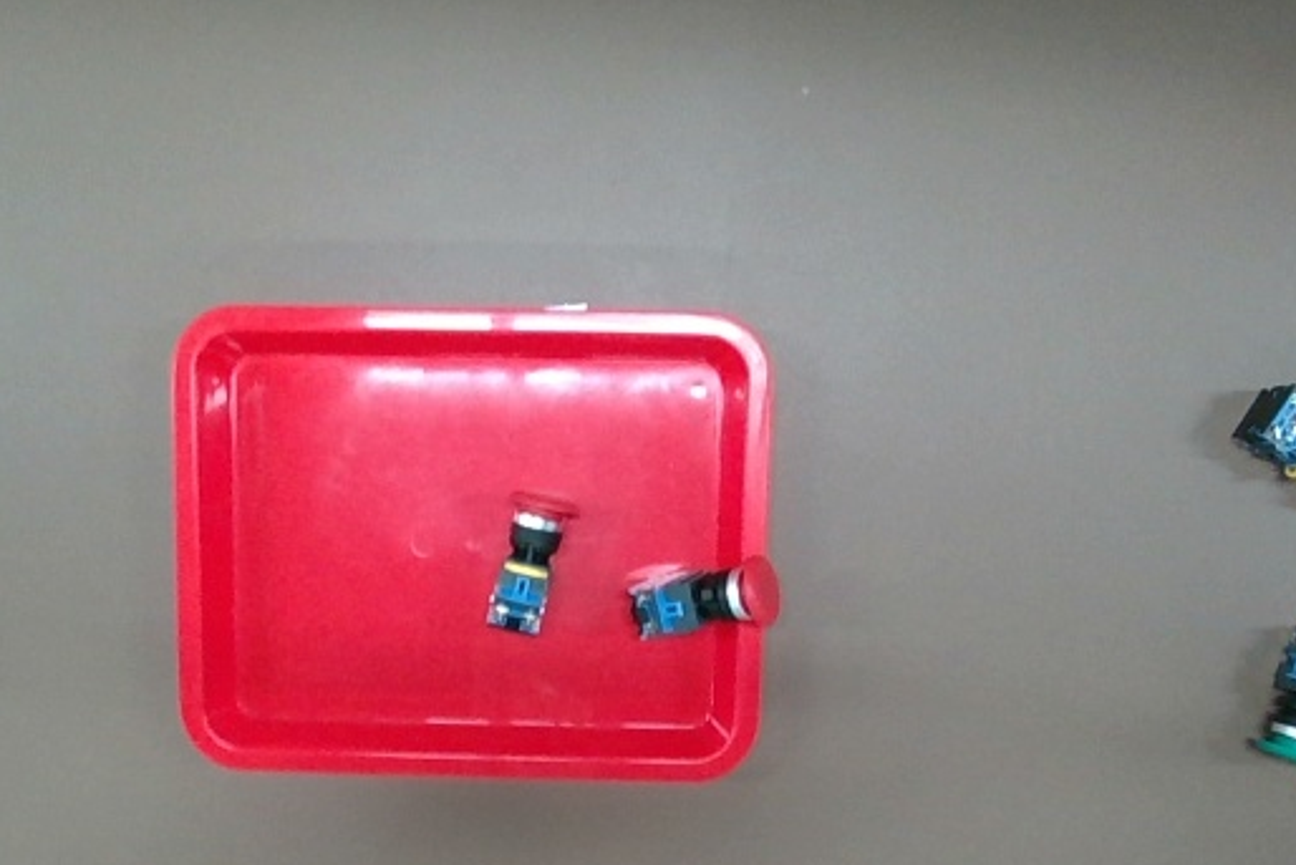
Prompt: The red tray less wide than 60 cm? (yes/no)
Response: yes

